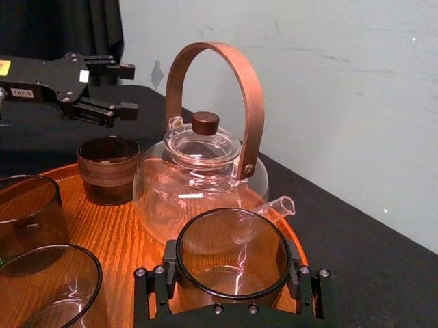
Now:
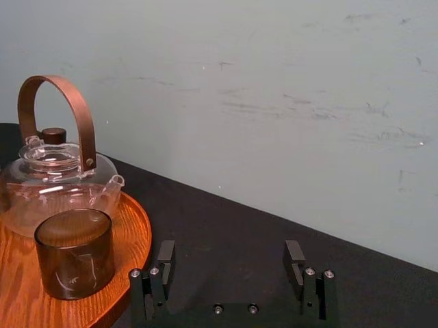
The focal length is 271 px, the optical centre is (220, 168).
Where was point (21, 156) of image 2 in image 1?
[165, 143]
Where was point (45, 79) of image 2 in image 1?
[209, 47]
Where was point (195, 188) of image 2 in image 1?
[346, 203]
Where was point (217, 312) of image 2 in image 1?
on the gripper
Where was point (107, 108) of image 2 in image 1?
hidden
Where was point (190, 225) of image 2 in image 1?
[351, 268]
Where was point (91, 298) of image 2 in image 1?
out of view
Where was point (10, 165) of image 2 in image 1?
[151, 149]
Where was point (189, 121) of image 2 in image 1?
[361, 115]
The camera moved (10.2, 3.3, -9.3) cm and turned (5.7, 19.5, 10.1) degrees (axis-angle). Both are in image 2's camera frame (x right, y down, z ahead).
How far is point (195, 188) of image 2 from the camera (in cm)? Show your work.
In image 1: (346, 203)
Lens distortion: small
Without the rotation = (346, 203) rotated by (-5.7, -19.5, -10.1) degrees = (253, 213)
Shift in x = 253 - 195 = 58 px
Pixels from centre = 253 - 220 = 33 px
Depth = (focal length · move right - pixels from centre · move ahead) / shift = (271 · 10.2 - 33 · (-9.3)) / 58 = (2764.2 - (-306.9)) / 58 = 3071.1 / 58 = 52.9 cm
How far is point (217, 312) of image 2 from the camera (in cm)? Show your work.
In image 1: it moves with the camera, so can't triangulate
Depth by eye ≈ 12.2 cm
